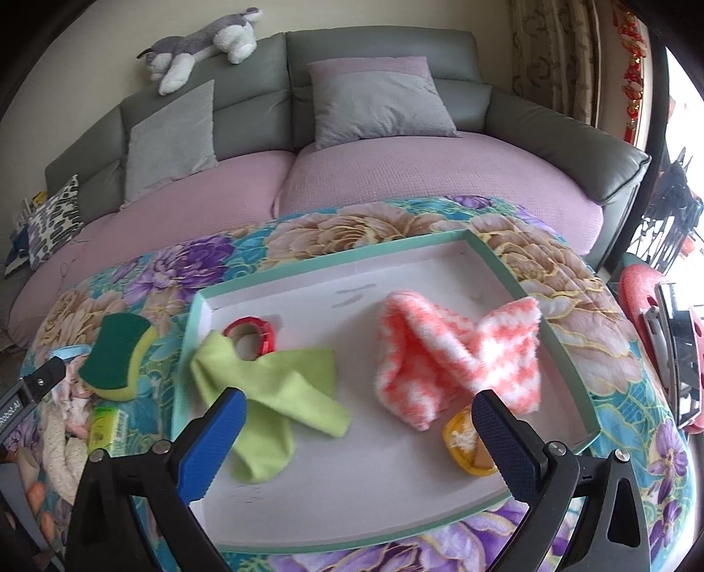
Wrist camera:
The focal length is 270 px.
**Question:** What is the depth value of the point at column 544, row 428, in centimetres?
**Answer:** 14.8 centimeters

**Question:** The point at column 326, row 161 or the point at column 478, row 485: which one is farther away from the camera?
**Answer:** the point at column 326, row 161

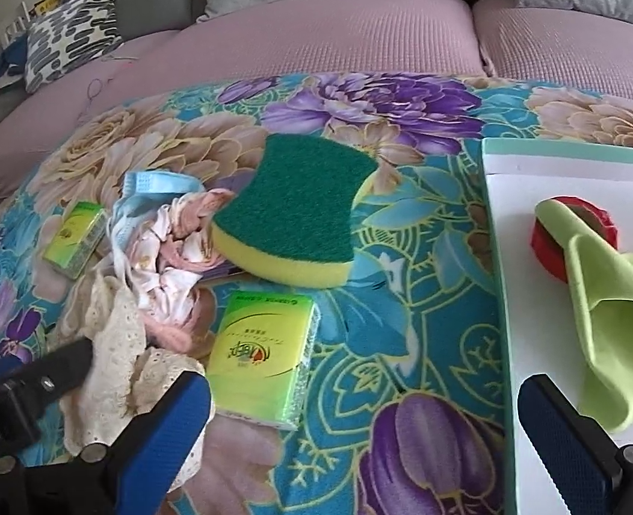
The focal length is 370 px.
**Question:** What is the depth value of the point at column 197, row 9, in centimetres?
**Answer:** 91.3 centimeters

**Question:** The point at column 104, row 73 or the point at column 408, row 327: which one is farther away from the camera?
**Answer:** the point at column 104, row 73

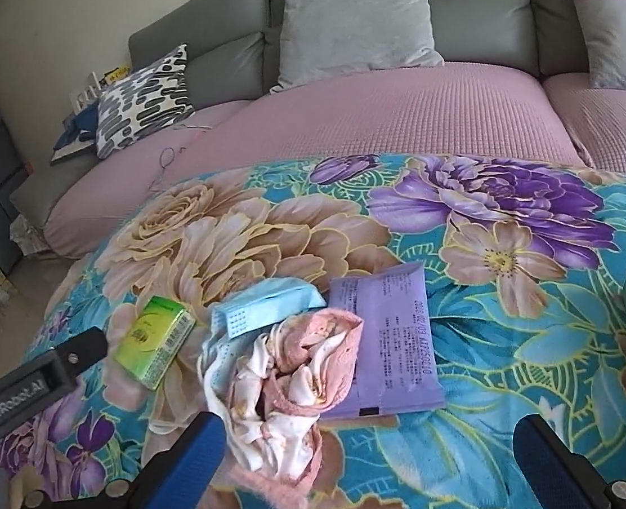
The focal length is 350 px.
**Question:** What is the depth value of the point at column 380, row 495, in centimetres?
**Answer:** 12.7 centimeters

